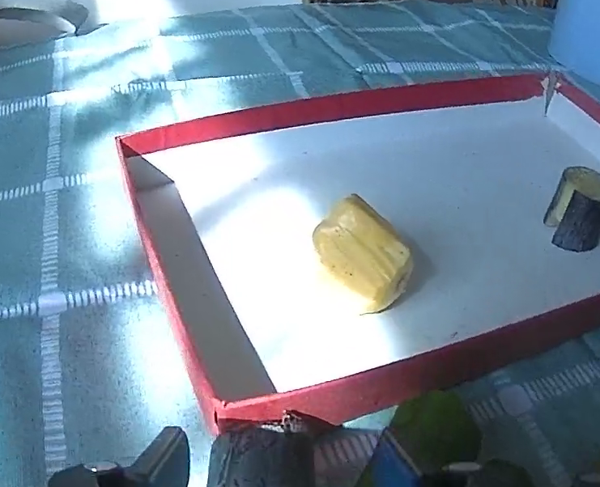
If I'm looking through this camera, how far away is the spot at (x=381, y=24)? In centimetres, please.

The camera is 57.9 cm from the spot at (x=381, y=24).

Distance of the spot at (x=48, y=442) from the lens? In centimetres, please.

Around 19.9 cm.

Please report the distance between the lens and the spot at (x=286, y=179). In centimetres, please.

Approximately 33.5 cm.

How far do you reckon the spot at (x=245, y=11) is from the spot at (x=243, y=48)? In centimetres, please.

Best guess: 10.7 cm.

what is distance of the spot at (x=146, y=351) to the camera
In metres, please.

It's roughly 0.239 m from the lens.

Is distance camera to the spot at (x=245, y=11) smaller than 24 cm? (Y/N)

N

